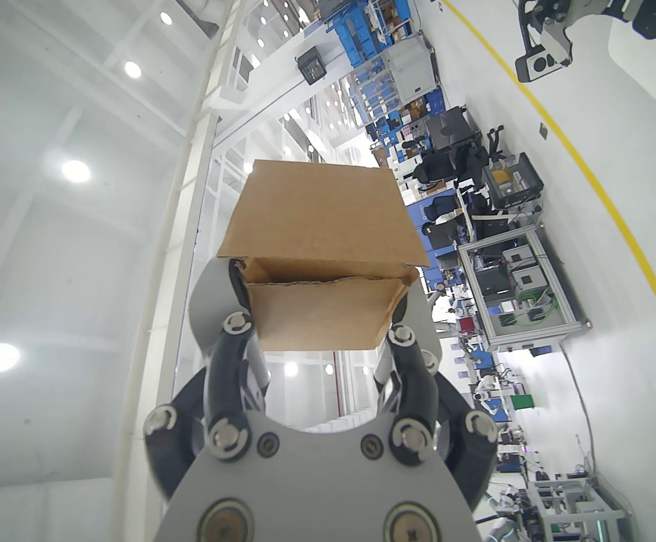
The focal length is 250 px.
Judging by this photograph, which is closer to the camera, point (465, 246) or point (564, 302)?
point (564, 302)

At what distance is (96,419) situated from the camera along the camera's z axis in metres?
3.687

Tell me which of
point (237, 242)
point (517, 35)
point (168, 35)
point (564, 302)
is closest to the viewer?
point (237, 242)

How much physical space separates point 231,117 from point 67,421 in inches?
293.75

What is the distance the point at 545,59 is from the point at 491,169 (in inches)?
120.07

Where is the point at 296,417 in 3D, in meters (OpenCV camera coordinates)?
(-0.564, 3.498, 5.928)

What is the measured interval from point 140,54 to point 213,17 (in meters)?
2.408

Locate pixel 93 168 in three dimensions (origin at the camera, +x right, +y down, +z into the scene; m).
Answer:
(-4.415, -2.062, 4.464)

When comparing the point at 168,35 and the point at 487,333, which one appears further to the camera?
the point at 168,35

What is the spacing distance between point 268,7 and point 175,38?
8.299ft

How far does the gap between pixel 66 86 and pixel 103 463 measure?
22.519 ft

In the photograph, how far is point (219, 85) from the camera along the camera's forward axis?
5929 millimetres

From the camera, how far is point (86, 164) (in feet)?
14.358

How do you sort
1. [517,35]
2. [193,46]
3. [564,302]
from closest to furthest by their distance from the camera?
[517,35]
[564,302]
[193,46]

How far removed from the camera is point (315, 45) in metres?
5.531

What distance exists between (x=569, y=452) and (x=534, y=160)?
4.410 metres

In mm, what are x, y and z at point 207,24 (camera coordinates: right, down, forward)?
(-3135, -6951, 6282)

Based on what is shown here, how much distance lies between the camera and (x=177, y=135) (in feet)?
20.042

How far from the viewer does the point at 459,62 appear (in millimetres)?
3342

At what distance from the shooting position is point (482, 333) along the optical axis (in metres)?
2.752

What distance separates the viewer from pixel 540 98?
5.984 ft

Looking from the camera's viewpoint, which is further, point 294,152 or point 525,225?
point 294,152

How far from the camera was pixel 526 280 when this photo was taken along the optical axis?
2.527 m
